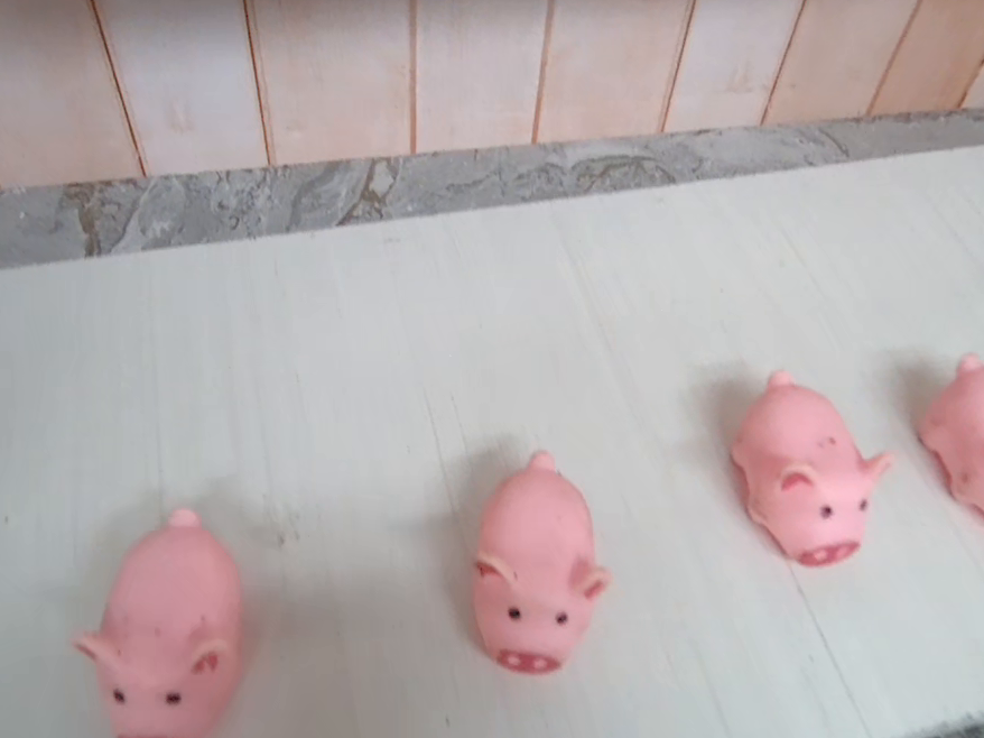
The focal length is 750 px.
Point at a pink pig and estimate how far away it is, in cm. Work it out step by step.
Pixel: (163, 648)
Edges: (109, 598), (240, 677)
Apparent span = √((240 − 109)² + (677 − 598)²) = 153 px
Actual span ≈ 3.3 cm
Depth = focal length × actual span ÷ apparent span = 750 × 3.3 ÷ 153 = 16.2 cm
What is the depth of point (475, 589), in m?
0.18
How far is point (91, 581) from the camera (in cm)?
19.4
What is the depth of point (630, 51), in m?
0.39
